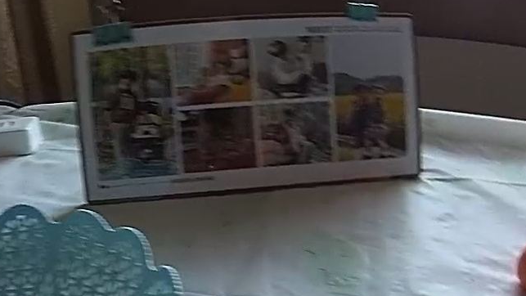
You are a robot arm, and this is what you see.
Locate the white power strip first; is the clipped photo board at pixel (218, 106) on its left or right side in the image?
[A] right [B] left
-> A
Compared with 5.7 centimeters, is the clipped photo board at pixel (218, 106) narrower?
[A] No [B] Yes
-> A
